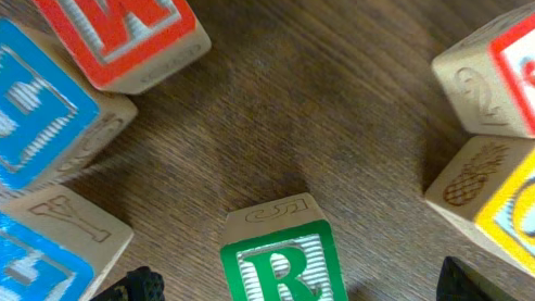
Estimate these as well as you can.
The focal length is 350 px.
1. If the blue-faced cube located at x=40, y=251 were dragged vertically to the bottom of the photo, would the bottom-right quarter contain it?
no
2. Split the photo with one vertical cut so the green-faced cube located at x=279, y=253 and the blue-faced cube located at x=40, y=251 land in different parts: is the green-faced cube located at x=279, y=253 in the right or left part?
right
3. Panning which way, left or right, would bring the red-faced cube located at x=532, y=69 through the centre of the view before it exits?
right
4. If the green-faced cube located at x=279, y=253 were exchanged with the red-faced cube located at x=532, y=69, would the green-faced cube located at x=279, y=253 have to travel rightward in the camera's view?
yes
5. Viewing this photo on a small screen that starts at the top and scrolls down, which of the green-faced cube located at x=279, y=253 or the red-faced cube located at x=532, y=69 comes into view first?
the red-faced cube
